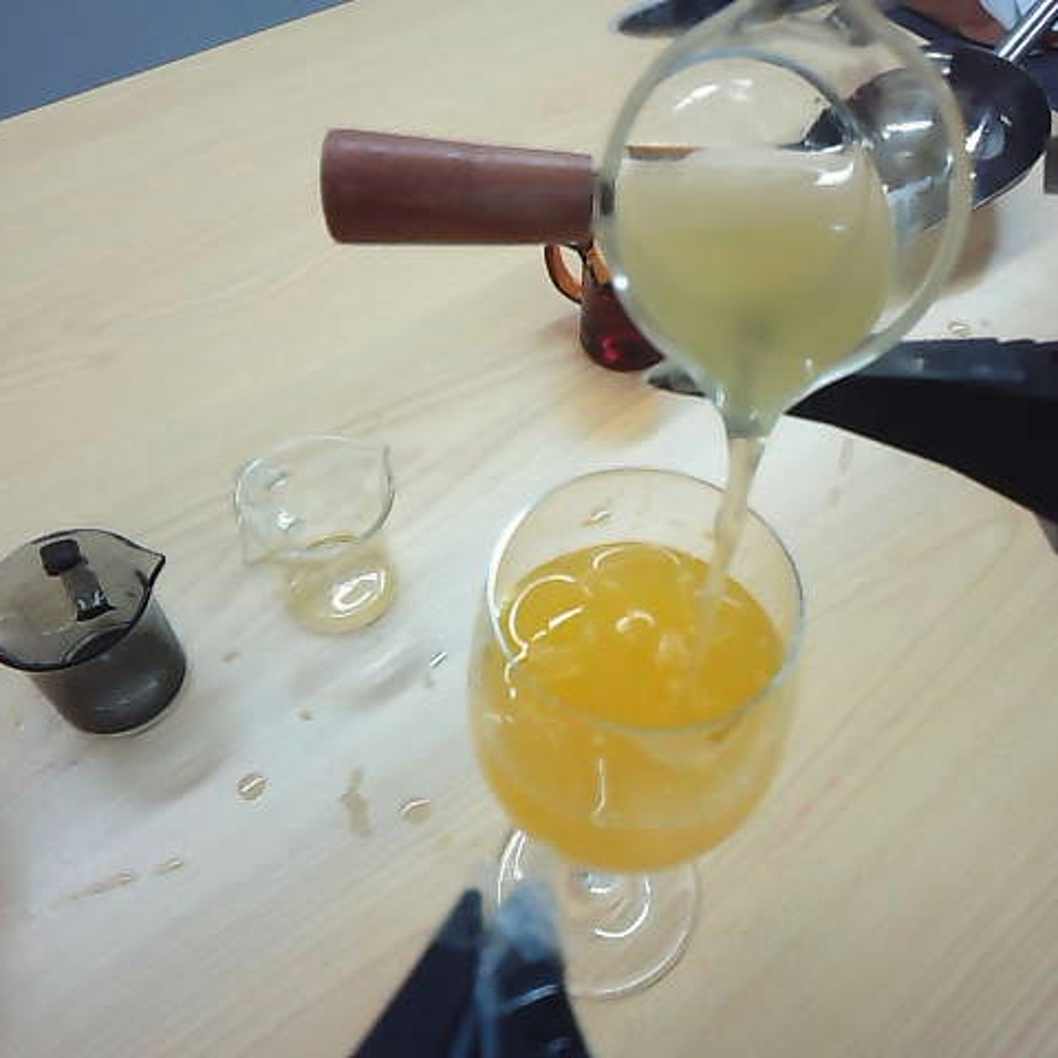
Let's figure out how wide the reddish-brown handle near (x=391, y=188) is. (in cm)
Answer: 1.6 cm
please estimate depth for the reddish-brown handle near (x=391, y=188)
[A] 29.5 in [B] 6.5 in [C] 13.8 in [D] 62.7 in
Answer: [B]
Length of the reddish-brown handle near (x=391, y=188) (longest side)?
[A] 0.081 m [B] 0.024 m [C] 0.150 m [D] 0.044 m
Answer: [D]
